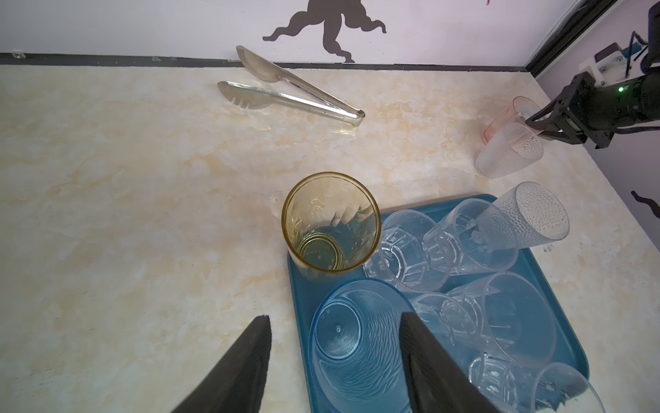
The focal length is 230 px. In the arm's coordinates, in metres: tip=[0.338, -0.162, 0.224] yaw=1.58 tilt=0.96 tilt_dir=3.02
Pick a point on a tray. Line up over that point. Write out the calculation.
Tray: at (308, 291)
Spot straight below the gripper: (301, 327)
Error right in the image: about 0.006 m
Error up in the image: about 0.037 m
Image right, in the arm's axes = (cos(yaw), sin(yaw)) = (cos(1.58), sin(1.58)) = (-0.009, 1.000)
Image up, in the arm's axes = (-sin(yaw), cos(yaw)) = (-1.000, -0.009)
Move = error right * image right + error up * image up = 0.006 * (-0.009, 1.000) + 0.037 * (-1.000, -0.009) = (-0.037, 0.006) m
New position = tip + move = (0.338, -0.162) + (-0.037, 0.006) = (0.301, -0.156) m
Length of the move = sqrt((-0.037)^2 + 0.006^2) = 0.037 m
Lined up before the move (within 0.02 m)? 0.037 >= 0.02, so no
